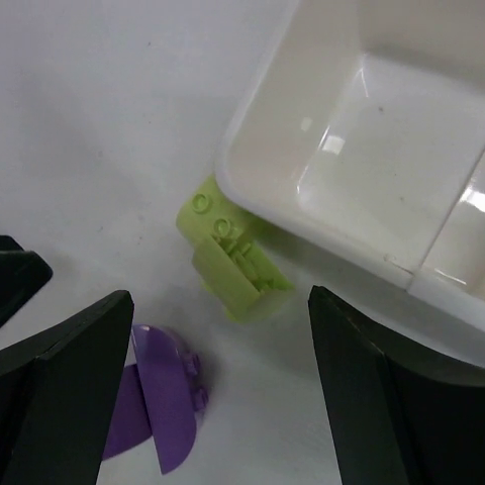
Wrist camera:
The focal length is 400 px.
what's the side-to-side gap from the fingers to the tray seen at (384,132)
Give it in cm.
right by 7.0

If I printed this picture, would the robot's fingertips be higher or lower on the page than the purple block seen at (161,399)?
higher

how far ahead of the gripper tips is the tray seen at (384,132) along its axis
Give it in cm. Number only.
6.5

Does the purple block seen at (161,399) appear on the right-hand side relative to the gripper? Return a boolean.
false

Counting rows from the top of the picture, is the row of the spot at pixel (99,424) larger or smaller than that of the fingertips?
larger

